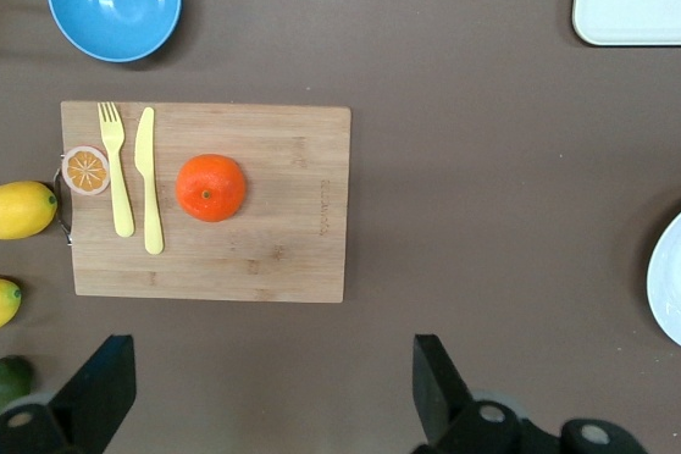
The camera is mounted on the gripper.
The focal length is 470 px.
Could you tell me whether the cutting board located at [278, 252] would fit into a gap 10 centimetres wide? No
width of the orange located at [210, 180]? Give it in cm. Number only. 7.4
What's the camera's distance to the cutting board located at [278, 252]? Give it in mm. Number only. 570
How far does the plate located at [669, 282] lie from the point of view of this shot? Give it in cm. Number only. 57.0
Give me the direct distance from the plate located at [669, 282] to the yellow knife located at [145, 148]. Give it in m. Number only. 0.648
